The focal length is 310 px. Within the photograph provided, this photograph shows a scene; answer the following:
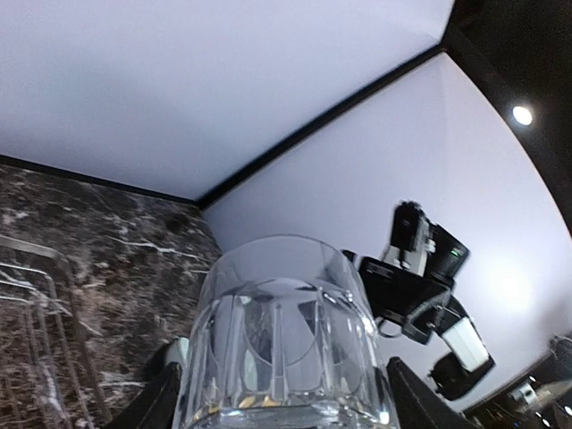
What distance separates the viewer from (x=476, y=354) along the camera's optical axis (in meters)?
0.45

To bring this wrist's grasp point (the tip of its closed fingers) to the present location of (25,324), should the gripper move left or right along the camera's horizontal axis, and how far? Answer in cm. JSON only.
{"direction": "left", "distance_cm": 29.1}

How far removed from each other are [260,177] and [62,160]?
58.8cm

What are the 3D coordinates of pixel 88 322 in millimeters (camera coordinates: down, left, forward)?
(143, 256, 340)

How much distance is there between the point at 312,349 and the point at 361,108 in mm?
896

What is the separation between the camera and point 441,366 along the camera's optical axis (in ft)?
1.74

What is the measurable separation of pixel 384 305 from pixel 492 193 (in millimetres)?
655

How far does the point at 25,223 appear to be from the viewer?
0.32 m

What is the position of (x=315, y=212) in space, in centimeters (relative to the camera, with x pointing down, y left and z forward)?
(-1.0, -10.5, 87.9)

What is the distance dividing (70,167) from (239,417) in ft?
1.89

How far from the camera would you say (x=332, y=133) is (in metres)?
0.88

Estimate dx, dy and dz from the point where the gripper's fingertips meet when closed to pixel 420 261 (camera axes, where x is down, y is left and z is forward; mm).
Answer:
(-2, -160, 232)

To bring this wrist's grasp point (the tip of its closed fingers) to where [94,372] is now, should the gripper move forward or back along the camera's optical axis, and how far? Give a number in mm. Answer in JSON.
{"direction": "forward", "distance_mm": 209}

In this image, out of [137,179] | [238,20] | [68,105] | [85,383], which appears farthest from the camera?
[137,179]

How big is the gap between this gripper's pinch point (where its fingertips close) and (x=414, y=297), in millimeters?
265

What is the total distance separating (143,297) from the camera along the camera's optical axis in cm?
47.1

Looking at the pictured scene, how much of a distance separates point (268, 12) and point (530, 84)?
2.04 metres

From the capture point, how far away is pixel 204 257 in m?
0.74

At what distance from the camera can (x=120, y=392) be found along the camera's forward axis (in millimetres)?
315

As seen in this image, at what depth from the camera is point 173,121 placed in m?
0.56

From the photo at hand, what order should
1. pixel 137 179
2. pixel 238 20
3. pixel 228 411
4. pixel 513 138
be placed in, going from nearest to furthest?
pixel 228 411 < pixel 238 20 < pixel 137 179 < pixel 513 138

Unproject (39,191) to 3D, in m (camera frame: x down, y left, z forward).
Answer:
(-0.037, 0.368, 0.373)

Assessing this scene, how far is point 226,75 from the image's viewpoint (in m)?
0.53

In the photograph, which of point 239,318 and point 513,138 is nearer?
point 239,318

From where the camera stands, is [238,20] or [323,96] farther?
[323,96]

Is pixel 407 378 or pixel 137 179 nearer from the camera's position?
pixel 407 378

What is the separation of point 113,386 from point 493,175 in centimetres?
99.6
